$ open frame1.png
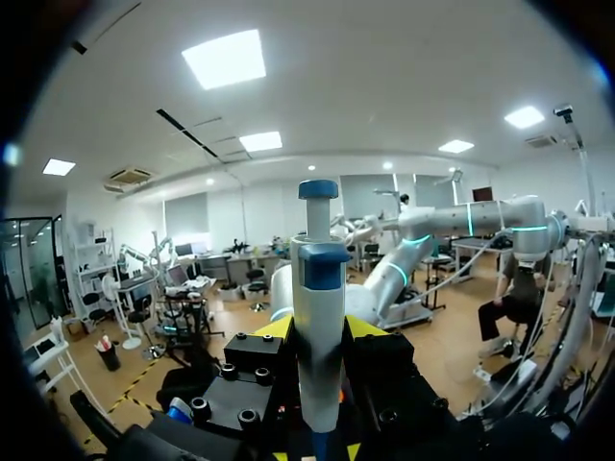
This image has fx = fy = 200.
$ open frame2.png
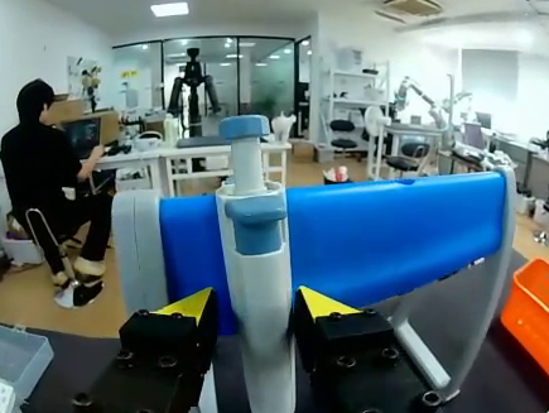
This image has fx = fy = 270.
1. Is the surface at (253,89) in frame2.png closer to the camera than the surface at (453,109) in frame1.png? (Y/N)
N
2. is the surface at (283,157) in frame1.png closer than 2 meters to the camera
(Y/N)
N
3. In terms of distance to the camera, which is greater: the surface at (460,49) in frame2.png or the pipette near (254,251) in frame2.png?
the surface at (460,49) in frame2.png
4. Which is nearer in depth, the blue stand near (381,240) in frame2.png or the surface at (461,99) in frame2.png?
the blue stand near (381,240) in frame2.png
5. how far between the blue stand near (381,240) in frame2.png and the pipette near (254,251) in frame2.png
0.08 meters
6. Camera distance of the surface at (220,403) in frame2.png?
0.25 meters
